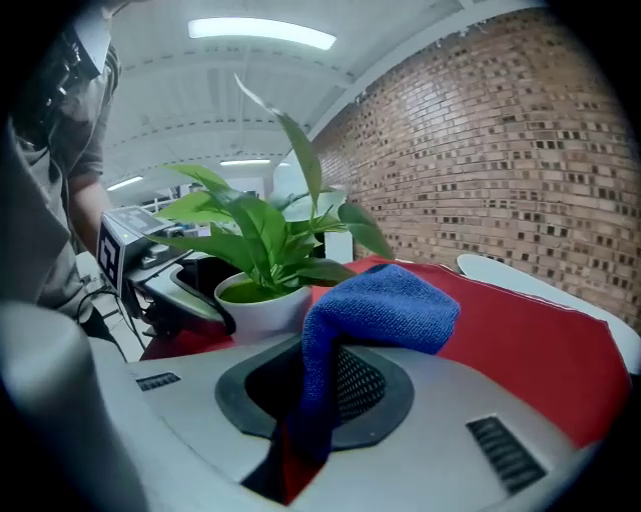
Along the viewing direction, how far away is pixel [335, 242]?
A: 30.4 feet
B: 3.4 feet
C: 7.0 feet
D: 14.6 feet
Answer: C: 7.0 feet
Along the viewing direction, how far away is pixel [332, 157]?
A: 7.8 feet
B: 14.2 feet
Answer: A: 7.8 feet
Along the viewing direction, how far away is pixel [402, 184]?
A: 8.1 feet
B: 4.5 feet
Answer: B: 4.5 feet
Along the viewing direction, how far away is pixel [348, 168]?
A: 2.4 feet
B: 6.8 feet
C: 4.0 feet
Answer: B: 6.8 feet
